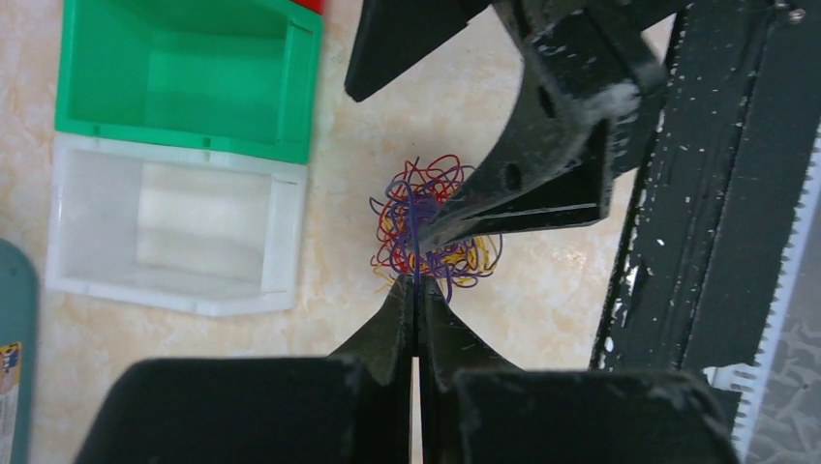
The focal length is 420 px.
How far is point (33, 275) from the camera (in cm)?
40.2
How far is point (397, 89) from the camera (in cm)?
36.1
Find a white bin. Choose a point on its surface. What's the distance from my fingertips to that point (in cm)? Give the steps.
Where the fingertips would meet: at (417, 286), depth ~ 14.9 cm
White bin: at (175, 227), depth ~ 38.9 cm
Ahead = object depth - fingertip depth = 38.9 - 14.9 = 24.0 cm
Right of the fingertips ~ -22.6 cm
Down from the fingertips ~ -2.3 cm
Distance = sqrt(ahead**2 + right**2 + down**2) = sqrt(24.0**2 + (-22.6)**2 + (-2.3)**2) = 33.0 cm
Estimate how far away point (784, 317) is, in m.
0.330
